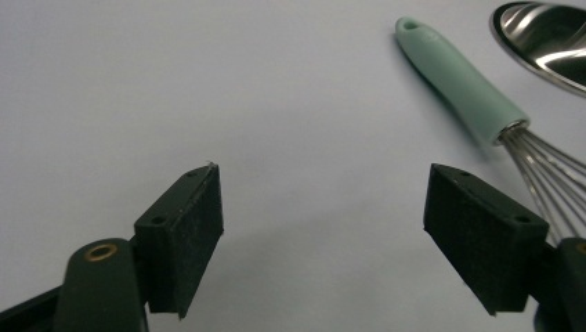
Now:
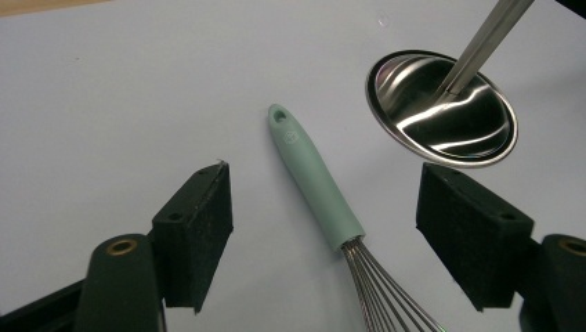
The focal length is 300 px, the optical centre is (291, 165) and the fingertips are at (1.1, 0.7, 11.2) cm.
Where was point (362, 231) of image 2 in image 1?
[525, 116]
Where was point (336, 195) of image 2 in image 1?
[486, 87]
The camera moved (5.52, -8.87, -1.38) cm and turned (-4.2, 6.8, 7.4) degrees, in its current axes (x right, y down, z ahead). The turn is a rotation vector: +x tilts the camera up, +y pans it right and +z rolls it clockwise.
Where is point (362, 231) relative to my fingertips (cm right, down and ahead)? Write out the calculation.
In image 1: (525, 116)
Lens distortion: small
With the camera's turn undone = (525, 116) rotated by (4.2, -6.8, -7.4) degrees = (467, 72)
Parallax in y = 72 - 231 = -159 px
Pixels from centre = 72 - 165 = -93 px
Depth = (focal length * move down - pixels from centre * move ahead) / parallax = (300 * (-8.87) - (-93) * (-1.38)) / (-159) = (-2661 - 128.34) / (-159) = -2789.34 / (-159) = 17.5 cm
Right of the camera = (x - centre x) * depth / focal length = (362 - 291) * 17.5 / 300 = 4.1 cm
Down from the camera = (y - centre y) * depth / focal length = (231 - 165) * 17.5 / 300 = 3.9 cm
From the fingertips = (right, down, depth) - fingertips = (4.1, 3.9, 17.5) - (1.1, 0.7, 11.2) = (3.0, 3.2, 6.3) cm
If I closed now, would that point be between the fingertips? no
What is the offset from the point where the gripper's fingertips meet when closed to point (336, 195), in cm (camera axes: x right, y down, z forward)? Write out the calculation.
In image 1: (486, 87)
Lens distortion: small
With the camera's turn undone = (486, 87) rotated by (4.2, -6.8, -7.4) degrees = (431, 47)
Parallax in y = 47 - 195 = -148 px
Pixels from centre = 47 - 165 = -118 px
Depth = (focal length * move down - pixels from centre * move ahead) / parallax = (300 * (-8.87) - (-118) * (-1.38)) / (-148) = (-2661 - 162.84) / (-148) = -2823.84 / (-148) = 19.1 cm
Right of the camera = (x - centre x) * depth / focal length = (336 - 291) * 19.1 / 300 = 2.9 cm
Down from the camera = (y - centre y) * depth / focal length = (195 - 165) * 19.1 / 300 = 1.9 cm
From the fingertips = (right, down, depth) - fingertips = (2.9, 1.9, 19.1) - (1.1, 0.7, 11.2) = (1.8, 1.2, 7.9) cm
If I closed now, would that point be between the fingertips? no
